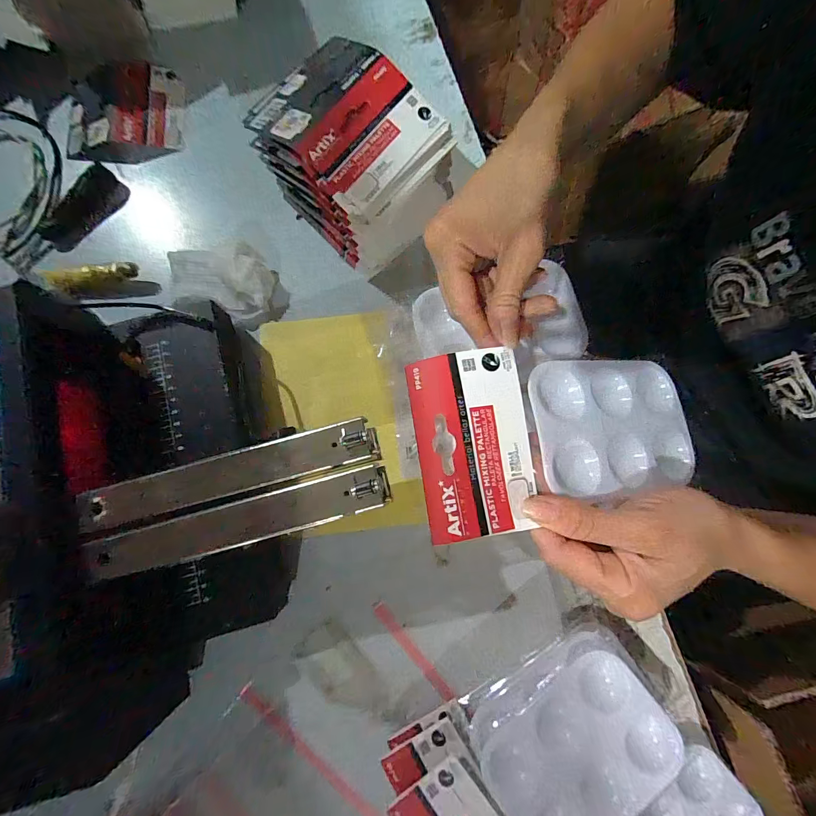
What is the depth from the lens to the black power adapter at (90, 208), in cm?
36.8
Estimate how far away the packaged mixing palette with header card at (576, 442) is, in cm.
22.5
